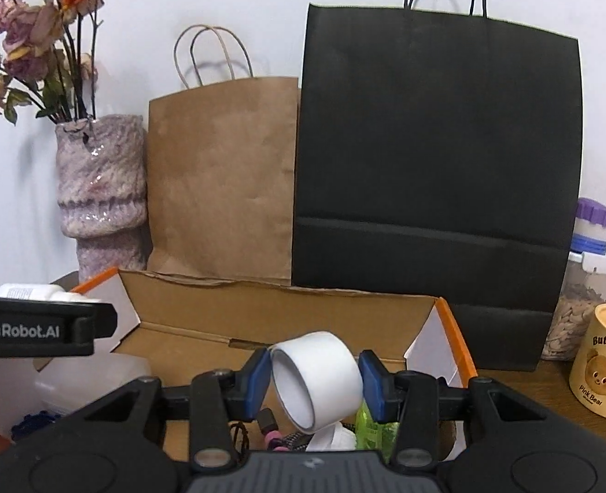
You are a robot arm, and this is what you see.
[INFO] which nearer the spot at (448, 51) vs the spot at (211, 300): The spot at (448, 51)
[INFO] camera range to the spot at (277, 358): 5.6 in
[INFO] distance from camera to the spot at (94, 261): 15.2 in
[INFO] viewer distance to the spot at (273, 226): 13.9 in
[INFO] the spot at (531, 382) camera range: 10.1 in
[INFO] distance the spot at (94, 261) to the spot at (277, 358): 14.1 in
[INFO] the spot at (116, 189) depth estimate: 14.5 in
